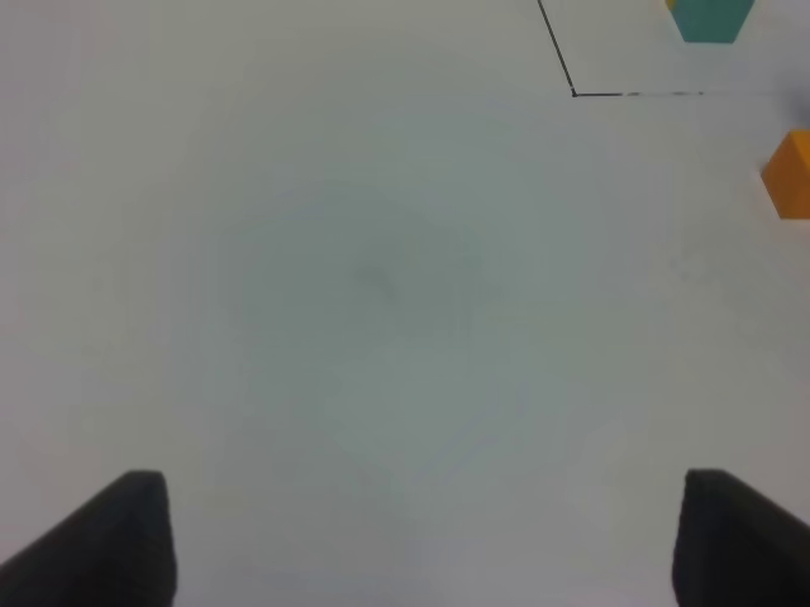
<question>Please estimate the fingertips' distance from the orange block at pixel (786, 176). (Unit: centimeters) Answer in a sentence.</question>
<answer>The separation between the fingertips and the orange block at pixel (786, 176) measures 44.2 cm.</answer>
